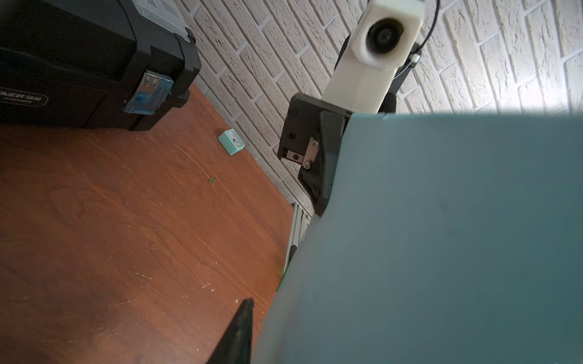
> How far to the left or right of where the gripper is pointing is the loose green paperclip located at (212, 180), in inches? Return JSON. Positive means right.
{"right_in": -6.9}
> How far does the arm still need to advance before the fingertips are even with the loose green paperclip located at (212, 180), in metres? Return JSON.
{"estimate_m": 0.372}
